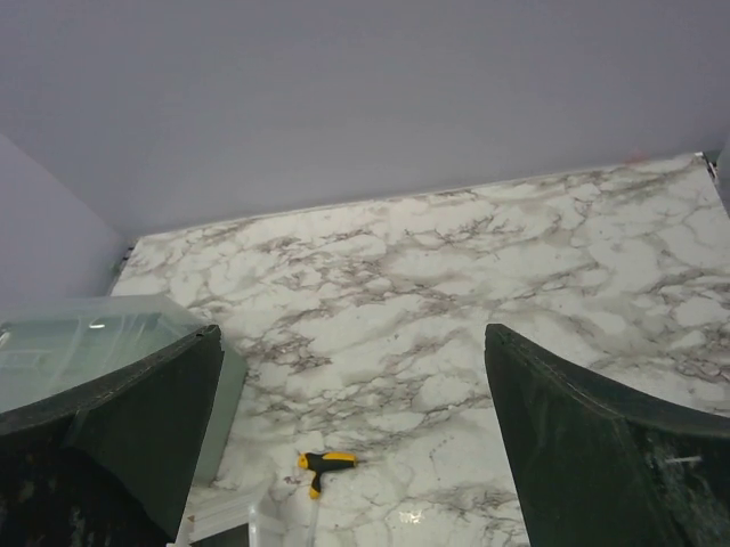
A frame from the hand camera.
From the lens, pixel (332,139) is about 752 mm away.
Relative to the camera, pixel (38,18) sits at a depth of 634 mm.
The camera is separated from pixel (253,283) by 827 mm.
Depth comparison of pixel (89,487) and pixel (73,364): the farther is pixel (73,364).
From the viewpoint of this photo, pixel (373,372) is 642 mm away.
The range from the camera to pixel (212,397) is 142 mm.
